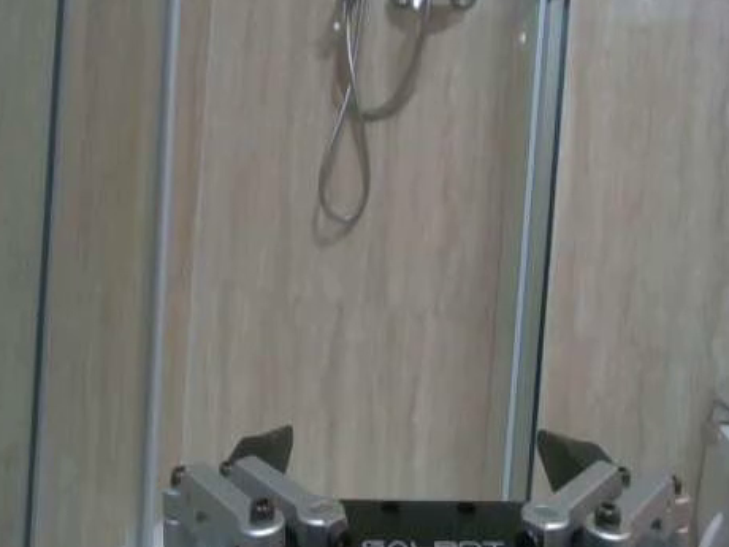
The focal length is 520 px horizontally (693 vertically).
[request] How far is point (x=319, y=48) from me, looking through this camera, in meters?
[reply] 1.227 m
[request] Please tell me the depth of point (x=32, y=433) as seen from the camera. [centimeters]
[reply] 49.2 cm
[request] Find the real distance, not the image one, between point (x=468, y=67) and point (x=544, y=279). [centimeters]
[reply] 51.7 cm
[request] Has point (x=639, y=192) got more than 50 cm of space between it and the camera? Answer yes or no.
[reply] Yes
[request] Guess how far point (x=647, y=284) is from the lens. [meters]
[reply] 1.067 m
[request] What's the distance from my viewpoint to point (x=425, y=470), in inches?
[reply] 44.8 in
